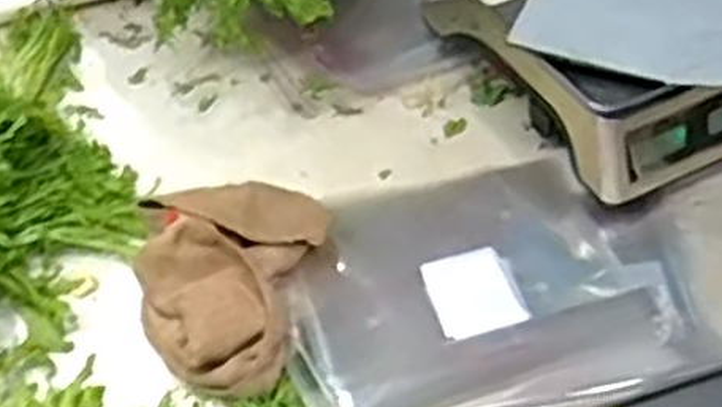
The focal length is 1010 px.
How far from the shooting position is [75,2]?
107.3 centimetres

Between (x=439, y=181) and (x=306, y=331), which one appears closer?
(x=306, y=331)

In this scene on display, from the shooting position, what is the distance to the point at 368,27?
111.8 cm

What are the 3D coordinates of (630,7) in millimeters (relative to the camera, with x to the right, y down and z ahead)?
(228, -166, 858)

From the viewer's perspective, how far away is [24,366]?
0.752 meters

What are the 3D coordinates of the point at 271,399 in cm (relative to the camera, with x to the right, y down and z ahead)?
(-6.4, 14.0, 71.8)

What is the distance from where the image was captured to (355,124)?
3.086ft

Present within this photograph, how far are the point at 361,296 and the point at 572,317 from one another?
16.5cm

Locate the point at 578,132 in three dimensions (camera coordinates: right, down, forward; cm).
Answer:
(17.9, -5.9, 83.4)

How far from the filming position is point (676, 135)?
832mm

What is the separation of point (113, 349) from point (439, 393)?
0.850ft

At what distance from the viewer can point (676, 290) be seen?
30.83 inches

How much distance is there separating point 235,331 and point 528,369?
0.211m

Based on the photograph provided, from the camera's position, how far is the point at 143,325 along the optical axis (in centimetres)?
78.3

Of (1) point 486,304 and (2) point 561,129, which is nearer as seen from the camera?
(1) point 486,304

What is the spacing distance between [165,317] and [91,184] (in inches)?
6.36

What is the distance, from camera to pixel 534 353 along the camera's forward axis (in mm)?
726

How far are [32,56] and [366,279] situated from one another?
1.382 ft

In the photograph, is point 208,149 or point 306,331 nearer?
point 306,331

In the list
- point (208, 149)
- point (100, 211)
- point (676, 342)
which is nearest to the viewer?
point (676, 342)

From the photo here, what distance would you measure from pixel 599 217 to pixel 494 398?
0.682 ft

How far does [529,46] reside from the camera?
31.35 inches

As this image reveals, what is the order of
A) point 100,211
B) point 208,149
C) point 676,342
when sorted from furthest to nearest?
point 208,149 → point 100,211 → point 676,342
